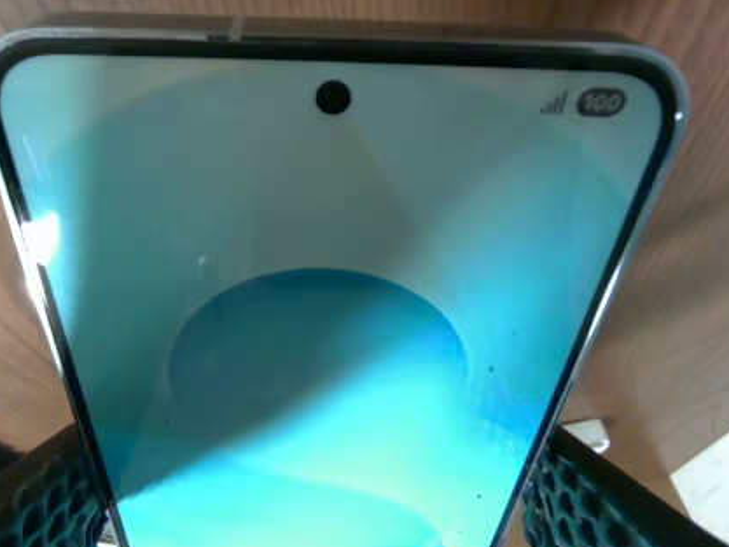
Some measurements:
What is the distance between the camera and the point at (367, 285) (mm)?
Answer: It's roughly 71 mm from the lens.
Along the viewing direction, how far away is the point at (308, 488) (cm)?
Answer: About 9.3 cm from the camera.
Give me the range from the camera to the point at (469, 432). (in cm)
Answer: 8.8 cm from the camera.
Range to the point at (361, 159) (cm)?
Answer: Looks like 6.1 cm.
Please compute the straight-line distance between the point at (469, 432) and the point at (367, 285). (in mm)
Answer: About 32 mm apart.
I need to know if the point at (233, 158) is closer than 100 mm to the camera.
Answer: Yes
